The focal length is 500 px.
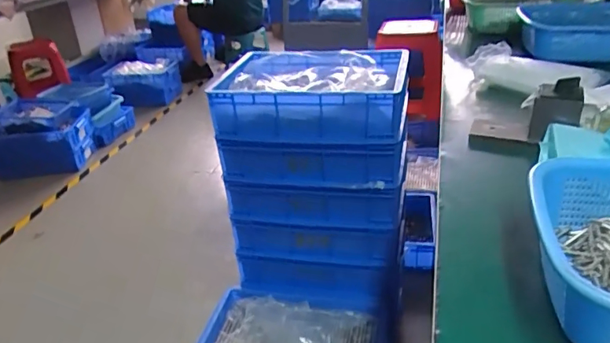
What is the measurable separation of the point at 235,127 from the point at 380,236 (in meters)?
0.40

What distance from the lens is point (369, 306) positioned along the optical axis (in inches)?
46.34

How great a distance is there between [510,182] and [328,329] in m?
0.64

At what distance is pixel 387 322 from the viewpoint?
3.839ft

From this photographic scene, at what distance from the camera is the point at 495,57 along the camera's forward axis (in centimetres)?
81.1

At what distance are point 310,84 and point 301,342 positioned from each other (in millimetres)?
563

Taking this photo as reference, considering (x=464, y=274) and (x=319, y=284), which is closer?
(x=464, y=274)

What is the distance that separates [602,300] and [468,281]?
0.13 metres

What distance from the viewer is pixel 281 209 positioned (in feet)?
3.74

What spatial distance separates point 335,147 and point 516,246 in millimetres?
584

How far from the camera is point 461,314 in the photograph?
40.9 cm

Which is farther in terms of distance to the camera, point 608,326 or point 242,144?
point 242,144

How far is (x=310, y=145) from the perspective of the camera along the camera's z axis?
1.04 meters

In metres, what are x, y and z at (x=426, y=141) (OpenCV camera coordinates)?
(0.529, -0.132, 2.170)

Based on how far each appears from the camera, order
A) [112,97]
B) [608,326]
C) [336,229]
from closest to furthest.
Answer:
[608,326] → [336,229] → [112,97]

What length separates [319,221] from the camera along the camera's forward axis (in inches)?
44.43

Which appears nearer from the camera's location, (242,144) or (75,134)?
(242,144)

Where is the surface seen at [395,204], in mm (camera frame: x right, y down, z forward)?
(193, 71, 1065)

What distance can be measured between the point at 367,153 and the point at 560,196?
566mm

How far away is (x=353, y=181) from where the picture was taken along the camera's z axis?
41.38 inches

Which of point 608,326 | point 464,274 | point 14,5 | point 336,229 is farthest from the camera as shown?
point 14,5

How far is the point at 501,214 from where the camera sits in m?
0.52

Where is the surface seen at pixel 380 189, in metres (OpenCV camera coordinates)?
(0.158, 0.037, 1.045)
